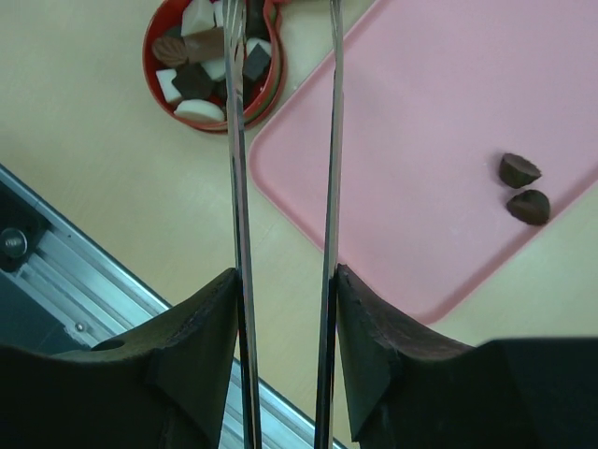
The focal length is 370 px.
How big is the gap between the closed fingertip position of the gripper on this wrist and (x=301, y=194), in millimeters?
179

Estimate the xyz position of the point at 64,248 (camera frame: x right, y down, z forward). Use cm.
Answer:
(-23.6, 2.1, 36.7)

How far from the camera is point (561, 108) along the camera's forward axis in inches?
11.16

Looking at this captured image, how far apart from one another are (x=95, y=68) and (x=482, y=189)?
0.360 meters

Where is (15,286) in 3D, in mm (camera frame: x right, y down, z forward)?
(-295, 61, 378)

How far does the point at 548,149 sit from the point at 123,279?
0.394 meters

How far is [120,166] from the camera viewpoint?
0.347 m

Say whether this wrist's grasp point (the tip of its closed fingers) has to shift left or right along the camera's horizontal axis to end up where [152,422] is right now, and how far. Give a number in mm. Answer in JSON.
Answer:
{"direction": "left", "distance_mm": 19}

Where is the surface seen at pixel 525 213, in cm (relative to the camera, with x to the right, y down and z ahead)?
(17.4, -1.0, 28.4)

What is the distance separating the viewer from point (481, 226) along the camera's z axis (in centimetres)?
30.2

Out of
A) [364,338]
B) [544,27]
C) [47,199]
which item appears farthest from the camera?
[47,199]

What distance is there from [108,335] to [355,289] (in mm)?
332

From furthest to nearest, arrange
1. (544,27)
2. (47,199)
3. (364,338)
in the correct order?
(47,199)
(544,27)
(364,338)

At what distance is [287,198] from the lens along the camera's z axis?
0.324 m

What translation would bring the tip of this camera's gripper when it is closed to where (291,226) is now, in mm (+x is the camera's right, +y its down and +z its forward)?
(-3, -20, 179)

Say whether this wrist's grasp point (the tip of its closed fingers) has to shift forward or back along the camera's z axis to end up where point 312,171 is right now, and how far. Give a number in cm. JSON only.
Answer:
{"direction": "forward", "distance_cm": 16.9}

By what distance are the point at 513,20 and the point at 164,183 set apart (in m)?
0.320

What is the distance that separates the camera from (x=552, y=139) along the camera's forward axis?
11.28 inches

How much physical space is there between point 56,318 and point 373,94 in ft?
1.239

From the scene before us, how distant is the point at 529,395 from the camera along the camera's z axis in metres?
0.031

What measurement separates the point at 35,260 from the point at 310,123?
1.019ft

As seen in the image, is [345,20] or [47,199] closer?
[345,20]

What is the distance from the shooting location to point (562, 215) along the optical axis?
11.53 inches

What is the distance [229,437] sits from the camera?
104mm

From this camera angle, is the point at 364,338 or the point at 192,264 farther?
the point at 192,264

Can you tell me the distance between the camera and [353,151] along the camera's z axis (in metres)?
0.311
